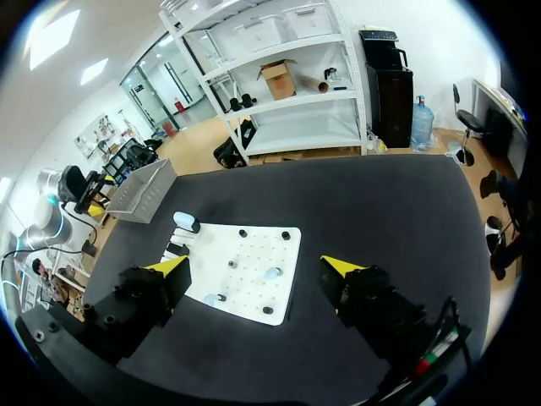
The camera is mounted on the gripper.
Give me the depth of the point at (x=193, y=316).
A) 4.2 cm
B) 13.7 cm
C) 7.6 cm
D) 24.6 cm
D
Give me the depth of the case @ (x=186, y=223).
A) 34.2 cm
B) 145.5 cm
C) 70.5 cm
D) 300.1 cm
A
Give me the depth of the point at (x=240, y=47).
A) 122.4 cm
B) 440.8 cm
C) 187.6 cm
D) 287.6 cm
A
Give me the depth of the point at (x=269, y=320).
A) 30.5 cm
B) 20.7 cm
B
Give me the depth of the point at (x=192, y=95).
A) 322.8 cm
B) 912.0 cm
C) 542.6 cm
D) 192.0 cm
A
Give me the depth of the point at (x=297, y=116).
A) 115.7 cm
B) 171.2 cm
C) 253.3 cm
B
